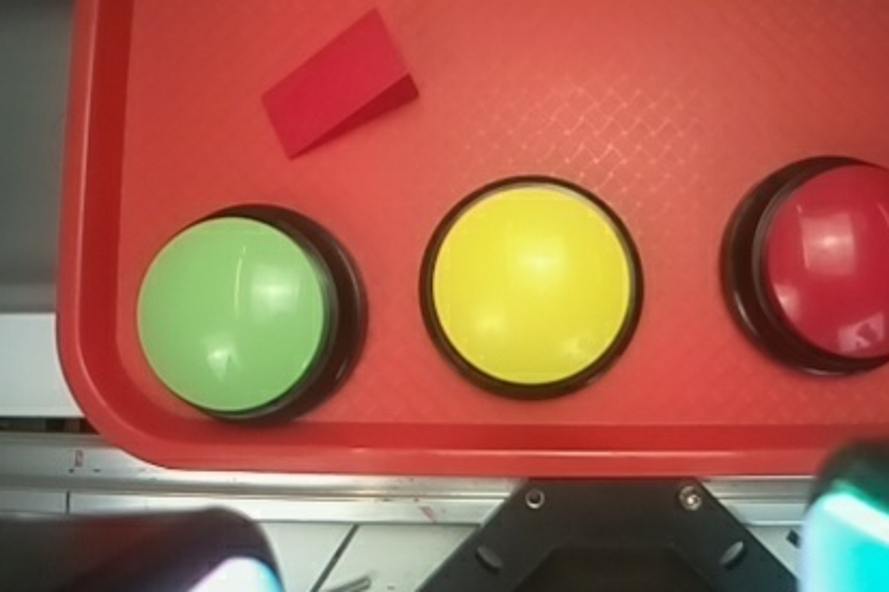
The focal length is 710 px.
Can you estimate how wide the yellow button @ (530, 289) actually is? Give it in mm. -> ~81 millimeters
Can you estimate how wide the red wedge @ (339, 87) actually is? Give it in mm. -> ~34 millimeters
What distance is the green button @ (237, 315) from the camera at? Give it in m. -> ~0.257 meters
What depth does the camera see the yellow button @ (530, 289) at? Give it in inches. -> ~10.1 inches
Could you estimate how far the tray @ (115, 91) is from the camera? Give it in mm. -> ~291 millimeters
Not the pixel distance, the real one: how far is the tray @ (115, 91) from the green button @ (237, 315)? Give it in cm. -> ~12.2 centimeters
